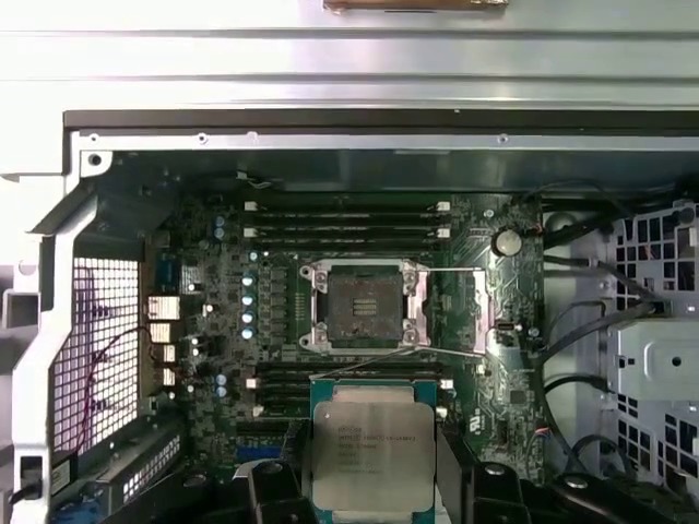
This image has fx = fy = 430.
Can you tell how far the socket @ (366, 308) is from the camera? Give it in m. A rough figure will do.
0.34 m
the camera and pixel (216, 445) less than 0.5 m apart?
yes
As seen in the photo, which lies farther from the camera: pixel (152, 452) or pixel (265, 394)?
pixel (265, 394)
Based on this photo, what's the distance between pixel (265, 394) and the socket @ (366, 308)? Give it in m. A rough figure will do.
0.10 m
Is distance camera to pixel (585, 400) smaller than 0.2 m?
no
I want the depth gap: how far behind pixel (102, 154) is pixel (243, 182)? Give it in m. A rough figure will do.
0.12 m
Estimate how far pixel (473, 229) lies from pixel (243, 182) in the physical scene. Give it in m. A rough figure will do.
0.18 m
